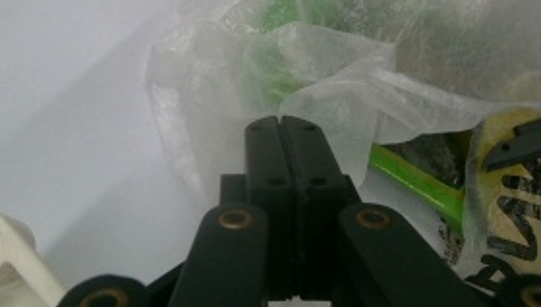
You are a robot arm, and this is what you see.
Input: If I'm looking through this camera, how far away is the spot at <76, 82>?
(A) 18.1 centimeters
(B) 3.6 centimeters
(C) 6.1 centimeters
(D) 10.5 centimeters
Output: A
Input: Distance of the spot at <93, 64> relative to the spot at <167, 163>?
(A) 19.1 centimeters
(B) 3.1 centimeters
(C) 5.7 centimeters
(D) 10.4 centimeters
Output: C
Input: Could you estimate how far the spot at <4, 10> is from the camera?
(A) 17.8 centimeters
(B) 30.0 centimeters
Output: A
